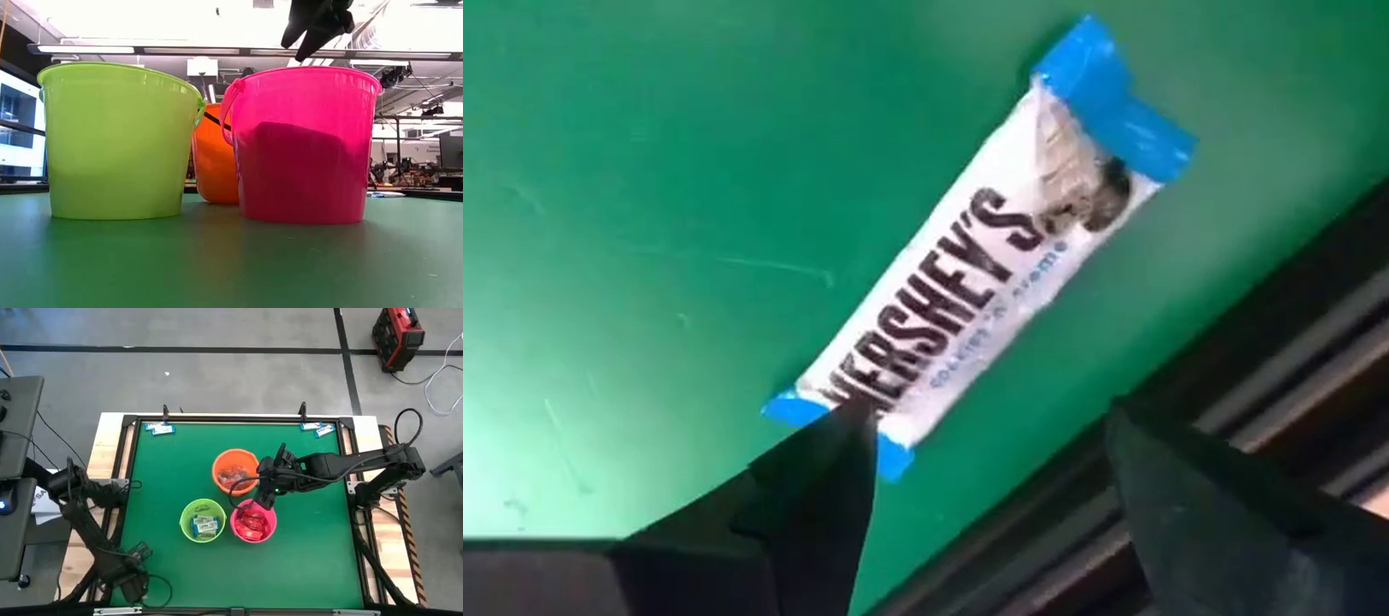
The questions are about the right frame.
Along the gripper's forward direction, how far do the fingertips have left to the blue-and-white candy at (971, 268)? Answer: ~1.1 cm
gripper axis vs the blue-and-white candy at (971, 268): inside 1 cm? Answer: no
